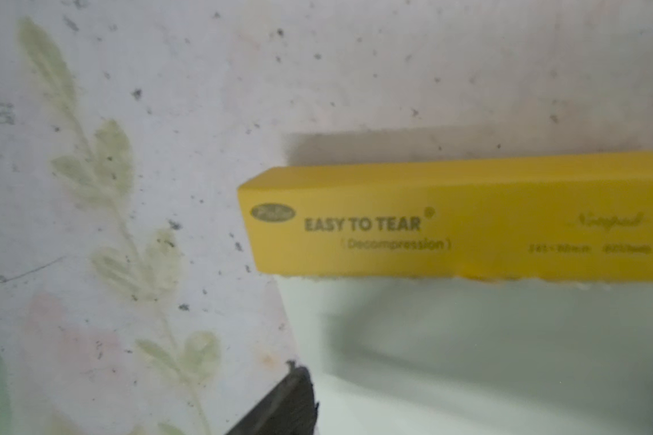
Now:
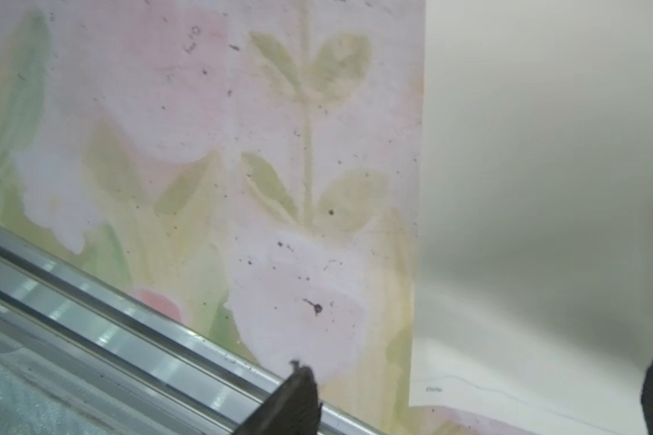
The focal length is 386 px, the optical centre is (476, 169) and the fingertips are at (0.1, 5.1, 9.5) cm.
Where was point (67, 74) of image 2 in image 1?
[22, 385]
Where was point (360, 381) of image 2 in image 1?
out of view
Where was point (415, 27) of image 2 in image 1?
[242, 321]
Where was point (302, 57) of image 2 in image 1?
[175, 351]
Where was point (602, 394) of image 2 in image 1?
out of view
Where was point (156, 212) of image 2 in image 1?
out of view
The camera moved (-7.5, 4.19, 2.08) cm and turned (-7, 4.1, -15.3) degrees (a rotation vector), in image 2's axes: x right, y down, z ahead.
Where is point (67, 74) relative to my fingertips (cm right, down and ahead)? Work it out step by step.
Match in image 1: (22, 385)
Lens distortion: small, but non-square pixels can throw off triangulation
Depth by eye ≈ 13.4 cm
Right of the camera ≈ -14.3 cm
Down from the camera ≈ -3.1 cm
Offset = (right, down, depth) - fingertips = (-14.3, -3.1, 13.4) - (0.1, 5.1, 9.5) = (-14.4, -8.2, 3.9) cm
Would closing now pinch that exact spot? no
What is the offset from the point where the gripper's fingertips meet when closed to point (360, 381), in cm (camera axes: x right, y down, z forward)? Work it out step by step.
Match in image 1: out of view, so can't triangulate
Depth by eye ≈ 15.0 cm
Right of the camera ≈ -4.5 cm
Down from the camera ≈ 7.7 cm
Offset = (right, down, depth) - fingertips = (-4.5, 7.7, 15.0) - (0.1, 5.1, 9.5) = (-4.6, 2.6, 5.5) cm
Would closing now pinch that exact spot? no
